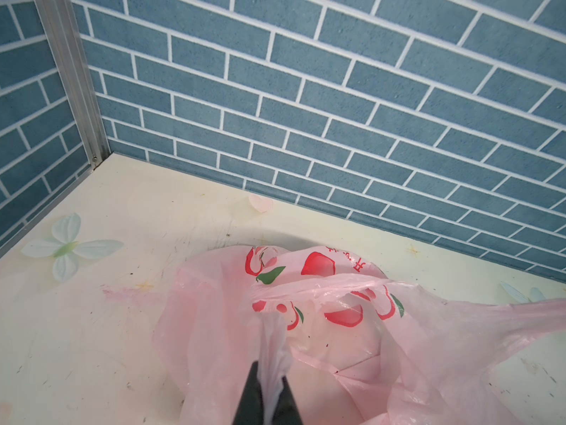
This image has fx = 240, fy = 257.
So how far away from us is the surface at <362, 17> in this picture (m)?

0.351

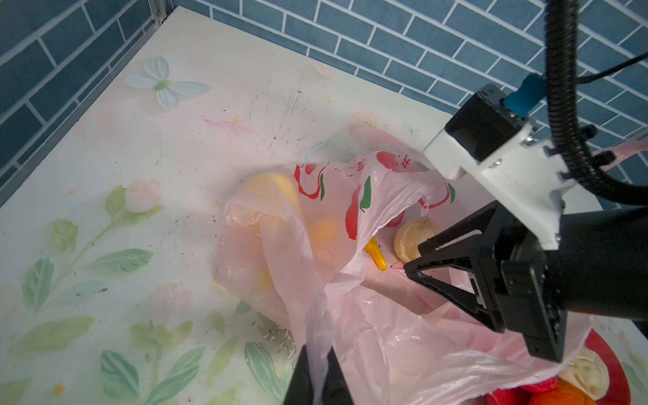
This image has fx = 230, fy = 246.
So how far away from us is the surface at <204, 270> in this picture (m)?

0.266

